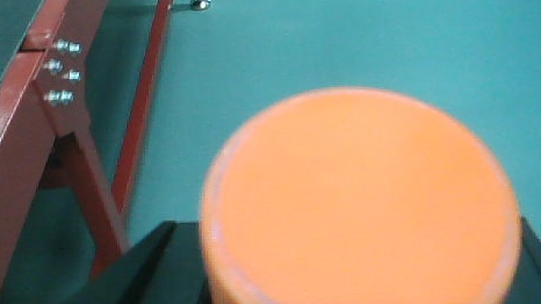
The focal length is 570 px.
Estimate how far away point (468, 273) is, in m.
0.079
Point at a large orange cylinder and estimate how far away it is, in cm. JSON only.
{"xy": [359, 198], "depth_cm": 8.7}
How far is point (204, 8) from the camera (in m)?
2.202
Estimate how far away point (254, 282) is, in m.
0.077
